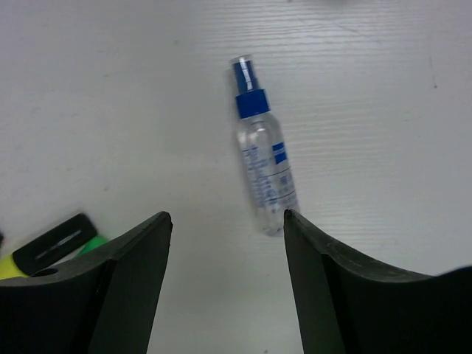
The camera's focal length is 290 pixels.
Relative to the gripper, the blue cap is on the right.
The remaining forward travel before the fingers are even with the blue cap is ninety-one millimetres.
